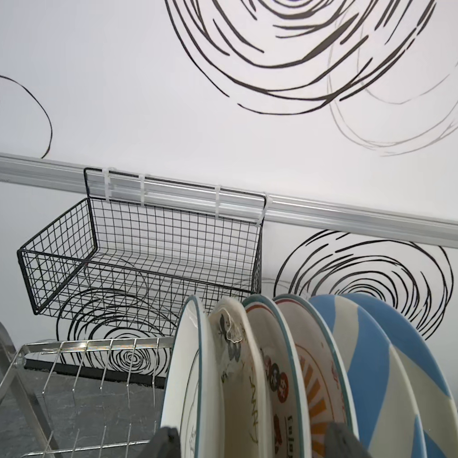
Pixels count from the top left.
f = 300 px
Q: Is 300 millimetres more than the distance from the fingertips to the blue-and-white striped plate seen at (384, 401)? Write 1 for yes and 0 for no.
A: 1
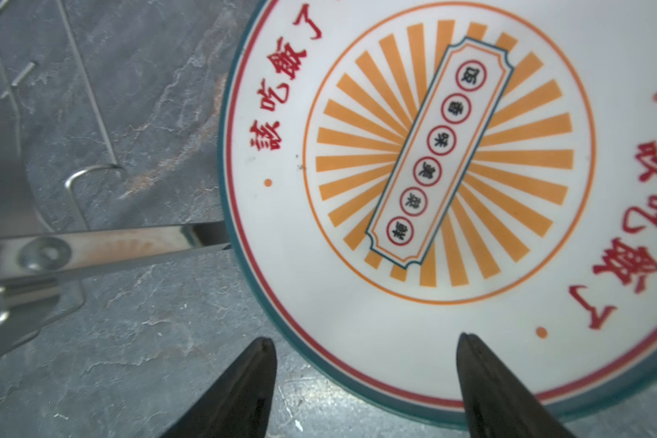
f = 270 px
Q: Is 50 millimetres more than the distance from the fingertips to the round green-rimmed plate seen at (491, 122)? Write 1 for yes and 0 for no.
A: 0
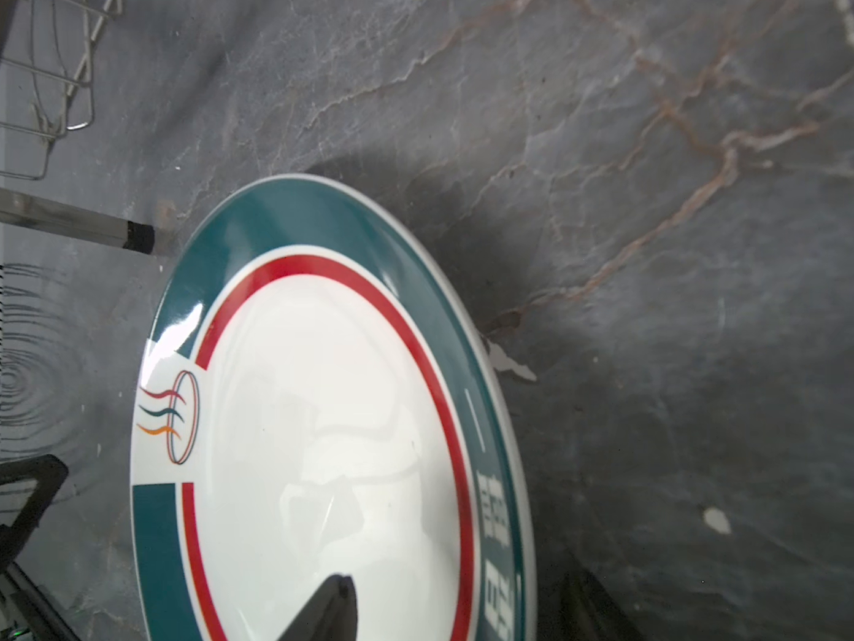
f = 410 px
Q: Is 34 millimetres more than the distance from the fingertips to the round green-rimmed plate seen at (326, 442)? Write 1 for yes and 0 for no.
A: 0
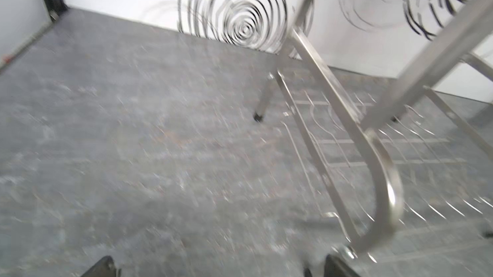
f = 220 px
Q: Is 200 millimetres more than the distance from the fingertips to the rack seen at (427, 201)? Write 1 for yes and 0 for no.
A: 0
